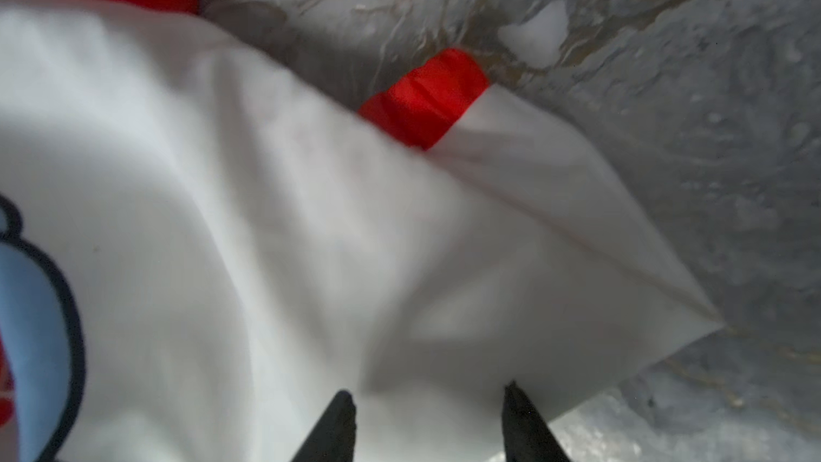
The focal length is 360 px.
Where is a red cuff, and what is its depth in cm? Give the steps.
Location: (426, 99)
Opposite edges: (405, 75), (454, 124)
Apparent size = sqrt((454 - 405)^2 + (124 - 75)^2) = 69 px
Real size ≈ 2.1 cm
Depth = focal length * real size / apparent size = 360 * 2.1 / 69 = 11.0 cm
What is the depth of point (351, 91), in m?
0.14
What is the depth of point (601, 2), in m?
0.11
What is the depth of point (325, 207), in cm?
11.0
